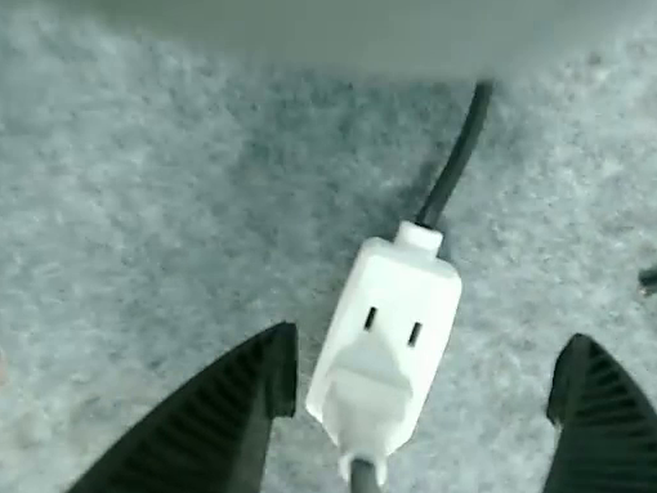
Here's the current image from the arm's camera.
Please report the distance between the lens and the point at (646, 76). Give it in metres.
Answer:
~0.154 metres
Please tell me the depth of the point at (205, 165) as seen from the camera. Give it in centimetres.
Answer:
~15.8 centimetres
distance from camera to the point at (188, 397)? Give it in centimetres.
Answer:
~10.0 centimetres
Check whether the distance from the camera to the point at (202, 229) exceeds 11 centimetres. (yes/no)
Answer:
yes
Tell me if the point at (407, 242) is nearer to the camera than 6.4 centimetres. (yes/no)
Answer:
no
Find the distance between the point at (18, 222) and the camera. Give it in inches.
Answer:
~6.3 inches
